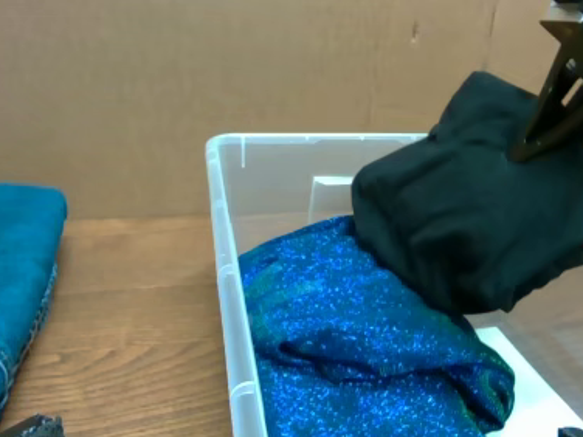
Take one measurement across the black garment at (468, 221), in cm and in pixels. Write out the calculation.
Actual size ≈ 11.7 cm
Edges: (402, 278), (548, 153)
Apparent size = √((548 − 402)² + (278 − 153)²) = 192 px
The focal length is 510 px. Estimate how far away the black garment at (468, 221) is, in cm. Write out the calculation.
Depth = focal length × actual size ÷ apparent size = 510 × 11.7 ÷ 192 = 31.1 cm
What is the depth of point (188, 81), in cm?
53.9
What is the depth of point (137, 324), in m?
0.412
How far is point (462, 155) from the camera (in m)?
0.313
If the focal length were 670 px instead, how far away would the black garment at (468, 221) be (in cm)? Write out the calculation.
Depth = focal length × actual size ÷ apparent size = 670 × 11.7 ÷ 192 = 40.8 cm
